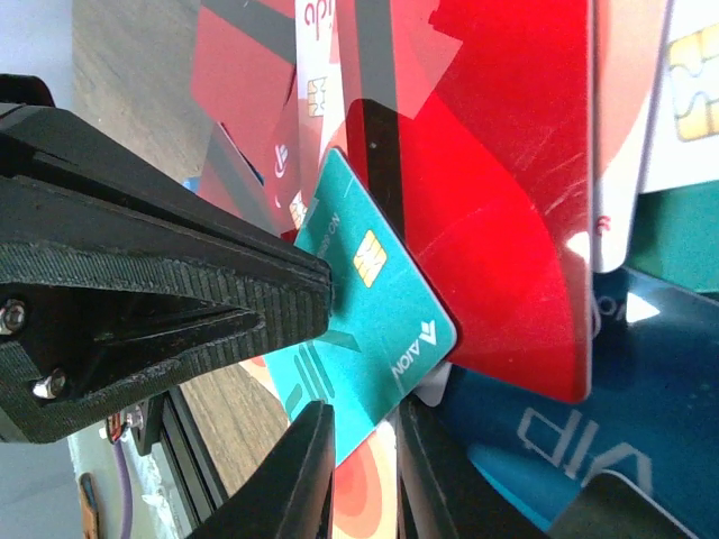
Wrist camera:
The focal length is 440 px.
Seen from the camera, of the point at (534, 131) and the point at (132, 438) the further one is the point at (132, 438).
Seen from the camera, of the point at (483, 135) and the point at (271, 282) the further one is the point at (271, 282).
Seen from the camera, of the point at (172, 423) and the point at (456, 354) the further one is the point at (172, 423).
